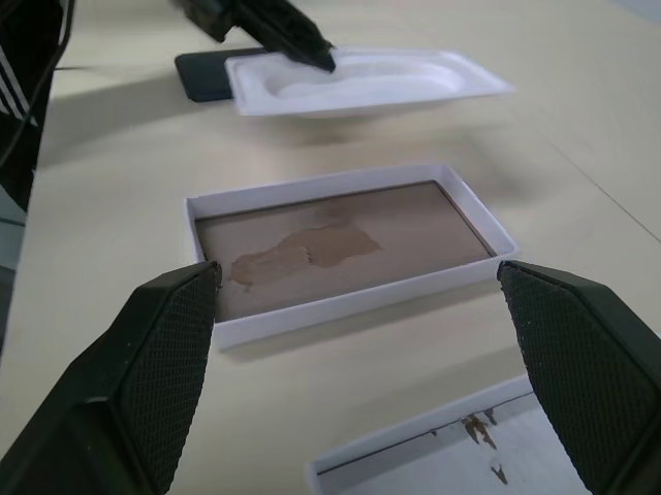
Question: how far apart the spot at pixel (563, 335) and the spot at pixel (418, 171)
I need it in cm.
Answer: Roughly 23.2 cm in a straight line.

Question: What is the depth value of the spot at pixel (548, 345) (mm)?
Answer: Estimated at 79 mm.

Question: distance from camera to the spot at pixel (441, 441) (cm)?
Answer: It's roughly 17.4 cm from the lens.

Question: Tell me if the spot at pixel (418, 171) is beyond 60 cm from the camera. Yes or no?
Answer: No.

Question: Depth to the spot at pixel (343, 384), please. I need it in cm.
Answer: Close to 19.2 cm.

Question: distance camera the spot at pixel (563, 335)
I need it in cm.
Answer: Around 7.4 cm.

